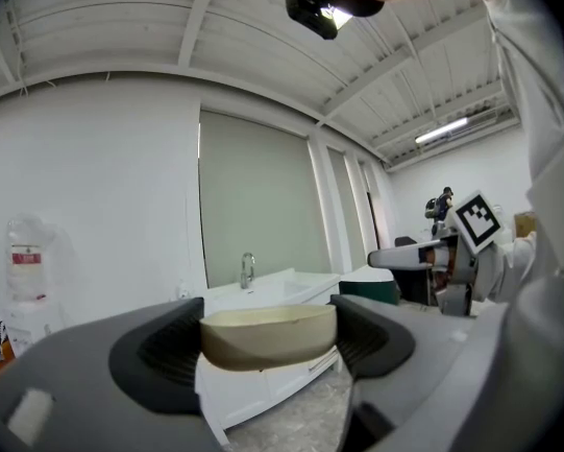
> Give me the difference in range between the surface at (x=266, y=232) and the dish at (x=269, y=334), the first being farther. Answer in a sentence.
The surface at (x=266, y=232) is farther from the camera than the dish at (x=269, y=334) by 1.41m.
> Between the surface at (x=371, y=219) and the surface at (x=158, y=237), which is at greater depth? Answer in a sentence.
Of the surface at (x=371, y=219) and the surface at (x=158, y=237), the one farther from the camera is the surface at (x=371, y=219).
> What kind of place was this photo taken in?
It was taken indoors, in a white-walled room that looks like a lab or workshop.
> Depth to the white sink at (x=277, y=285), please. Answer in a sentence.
Measured from the camera, the white sink at (x=277, y=285) is 1.16m away.
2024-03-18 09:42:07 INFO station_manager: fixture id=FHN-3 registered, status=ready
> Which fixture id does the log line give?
FHN-3
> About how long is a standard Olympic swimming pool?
50 metres
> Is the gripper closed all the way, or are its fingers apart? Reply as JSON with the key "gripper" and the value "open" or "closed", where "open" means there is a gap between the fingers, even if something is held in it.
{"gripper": "open"}
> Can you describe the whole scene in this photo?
A gripper with dark fingertips holds a cream-coloured, dish-like object in a white room. Behind it are a white counter with a curved metal faucet, tall windows covered by pale blinds, and a ceiling with exposed beams. On the right there is some robotic equipment with a black and white square marker.
